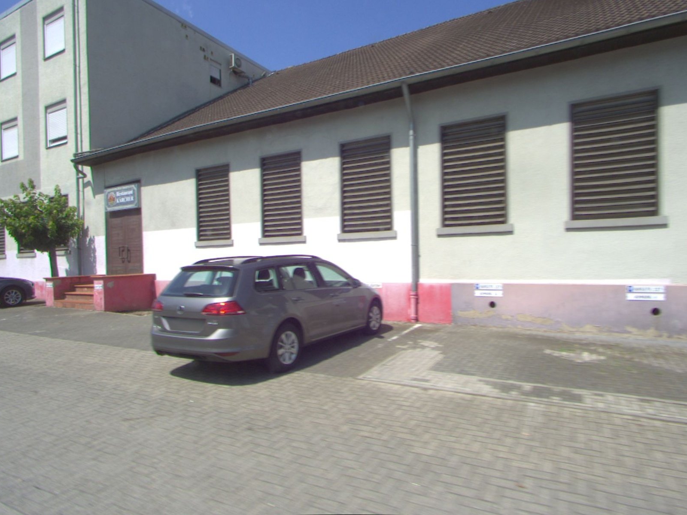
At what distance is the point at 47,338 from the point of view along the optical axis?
8.34 metres

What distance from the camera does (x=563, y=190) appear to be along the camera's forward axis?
767 cm

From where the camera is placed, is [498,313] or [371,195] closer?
[498,313]

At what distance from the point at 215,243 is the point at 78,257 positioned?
23.1ft

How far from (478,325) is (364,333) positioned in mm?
2421

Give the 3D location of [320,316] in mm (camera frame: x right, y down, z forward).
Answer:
(-333, 828, 6144)

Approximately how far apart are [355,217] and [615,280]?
5300 mm

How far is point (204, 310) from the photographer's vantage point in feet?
16.2

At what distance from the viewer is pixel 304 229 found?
1052 cm

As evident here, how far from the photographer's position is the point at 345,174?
995cm

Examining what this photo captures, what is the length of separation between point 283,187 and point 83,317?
6090 mm

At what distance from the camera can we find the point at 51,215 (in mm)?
14162

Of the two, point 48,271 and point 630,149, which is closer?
point 630,149

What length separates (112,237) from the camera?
14.6 m

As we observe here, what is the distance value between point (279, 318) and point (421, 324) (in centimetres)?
429

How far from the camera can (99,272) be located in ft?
48.7

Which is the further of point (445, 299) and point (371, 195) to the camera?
point (371, 195)

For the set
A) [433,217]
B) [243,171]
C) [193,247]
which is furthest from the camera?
[193,247]

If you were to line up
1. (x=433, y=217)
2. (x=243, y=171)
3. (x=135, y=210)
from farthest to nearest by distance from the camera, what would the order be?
(x=135, y=210) → (x=243, y=171) → (x=433, y=217)

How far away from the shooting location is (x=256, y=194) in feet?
37.1

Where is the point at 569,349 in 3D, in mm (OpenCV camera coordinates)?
(3502, 1374, 6476)

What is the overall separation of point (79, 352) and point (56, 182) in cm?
1212

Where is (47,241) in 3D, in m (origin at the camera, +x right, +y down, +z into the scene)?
(-9.82, -0.50, 14.09)
